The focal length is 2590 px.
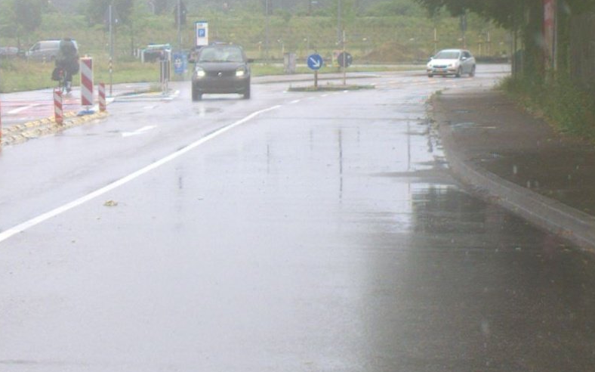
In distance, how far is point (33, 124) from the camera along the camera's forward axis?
4743cm

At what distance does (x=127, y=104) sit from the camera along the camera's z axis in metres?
54.8

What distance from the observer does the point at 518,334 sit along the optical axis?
68868mm

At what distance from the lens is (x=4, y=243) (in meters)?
19.6

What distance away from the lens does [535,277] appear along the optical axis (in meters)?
69.0

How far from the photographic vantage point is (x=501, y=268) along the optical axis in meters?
68.9

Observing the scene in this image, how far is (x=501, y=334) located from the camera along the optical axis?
68.9 m

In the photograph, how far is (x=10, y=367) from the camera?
12200 mm
